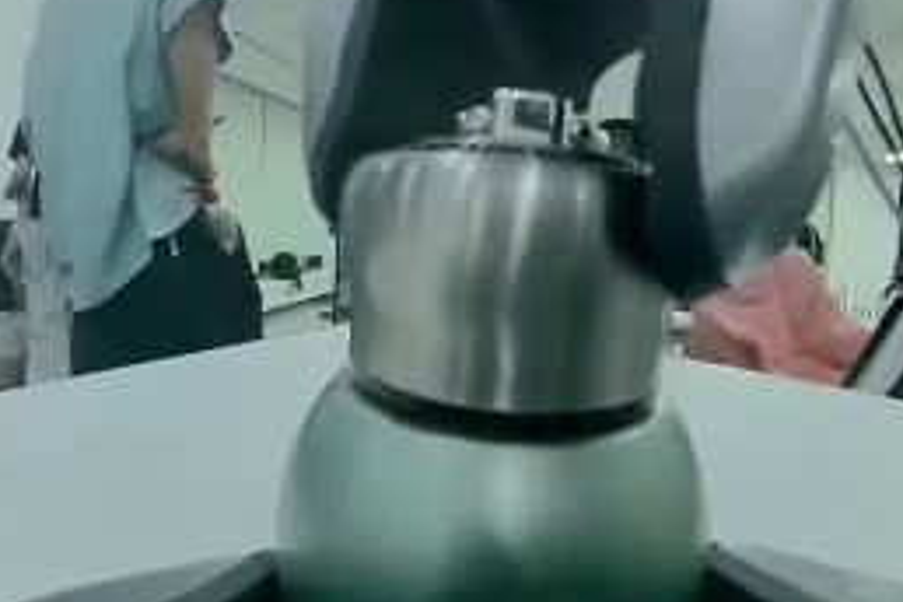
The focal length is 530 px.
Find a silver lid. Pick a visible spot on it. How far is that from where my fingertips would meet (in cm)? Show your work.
Where the fingertips would meet: pixel (513, 543), depth ~ 11.0 cm
Silver lid: pixel (502, 295), depth ~ 7.0 cm
Ahead = object depth - fingertip depth = 7.0 - 11.0 = -4.0 cm
Right of the fingertips ~ -0.5 cm
Down from the fingertips ~ -5.4 cm
Total distance = sqrt(ahead**2 + right**2 + down**2) = sqrt((-4.0)**2 + (-0.5)**2 + (-5.4)**2) = 6.7 cm
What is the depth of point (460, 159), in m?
0.07
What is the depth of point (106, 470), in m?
0.21
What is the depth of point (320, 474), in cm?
8.3
